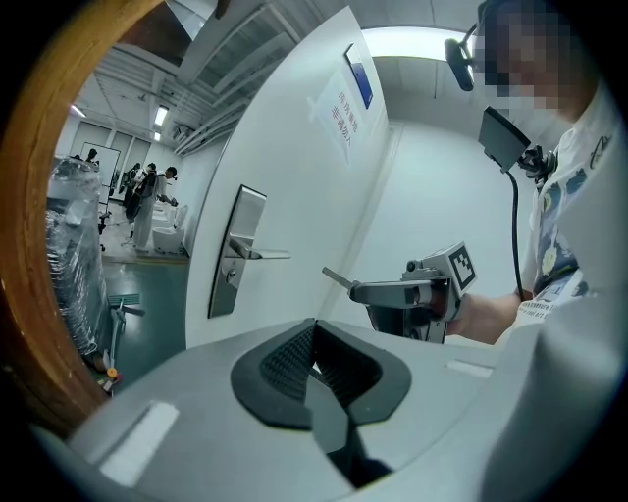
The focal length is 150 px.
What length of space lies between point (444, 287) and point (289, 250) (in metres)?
0.408

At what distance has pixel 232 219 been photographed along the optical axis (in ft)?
0.908

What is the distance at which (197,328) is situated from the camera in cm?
28.5

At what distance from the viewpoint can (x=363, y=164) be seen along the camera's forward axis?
2.170 feet

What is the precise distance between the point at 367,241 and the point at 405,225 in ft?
0.828

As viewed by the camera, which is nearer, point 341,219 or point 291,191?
point 291,191

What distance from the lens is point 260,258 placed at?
0.307 metres

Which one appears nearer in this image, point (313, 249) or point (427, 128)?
point (313, 249)

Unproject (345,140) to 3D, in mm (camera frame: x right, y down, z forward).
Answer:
(119, -409, 477)

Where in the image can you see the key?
(338, 278)

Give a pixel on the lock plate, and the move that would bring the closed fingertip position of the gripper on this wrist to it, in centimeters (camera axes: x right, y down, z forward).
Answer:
(233, 254), offset (-18.6, -4.2, 19.2)

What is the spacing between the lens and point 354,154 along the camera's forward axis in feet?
1.843

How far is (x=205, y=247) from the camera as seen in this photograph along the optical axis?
0.255 m

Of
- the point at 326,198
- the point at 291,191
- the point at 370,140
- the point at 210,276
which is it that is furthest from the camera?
the point at 370,140

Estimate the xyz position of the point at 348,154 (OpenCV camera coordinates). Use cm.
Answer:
(14.0, -38.4, 53.0)

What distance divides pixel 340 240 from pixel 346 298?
0.397 m

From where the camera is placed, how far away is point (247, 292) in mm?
389

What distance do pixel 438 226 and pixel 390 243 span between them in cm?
31.2

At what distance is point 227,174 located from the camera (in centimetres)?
23.6
